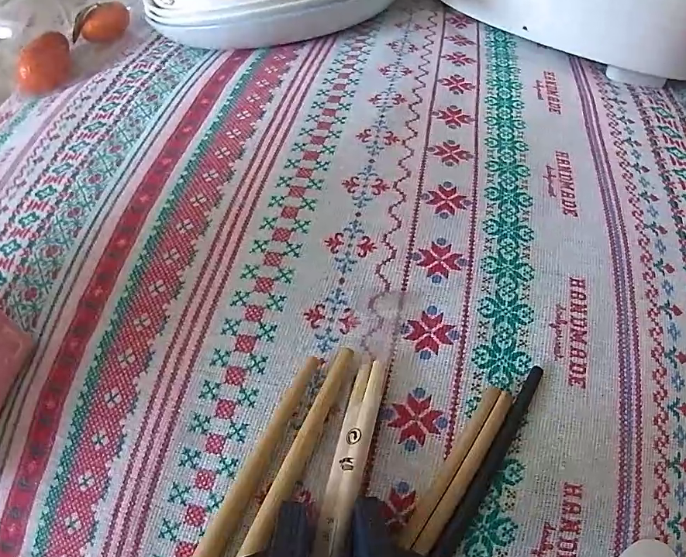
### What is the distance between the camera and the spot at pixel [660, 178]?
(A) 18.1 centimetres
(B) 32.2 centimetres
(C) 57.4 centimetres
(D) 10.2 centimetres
A

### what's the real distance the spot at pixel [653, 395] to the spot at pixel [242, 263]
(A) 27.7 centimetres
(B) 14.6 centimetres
B

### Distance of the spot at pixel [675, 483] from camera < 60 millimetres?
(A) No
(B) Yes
A

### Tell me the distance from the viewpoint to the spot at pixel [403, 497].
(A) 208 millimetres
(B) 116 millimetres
B

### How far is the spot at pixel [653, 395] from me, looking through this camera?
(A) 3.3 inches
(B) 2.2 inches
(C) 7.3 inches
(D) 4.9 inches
D

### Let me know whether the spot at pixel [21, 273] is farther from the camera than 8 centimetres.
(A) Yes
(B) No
A

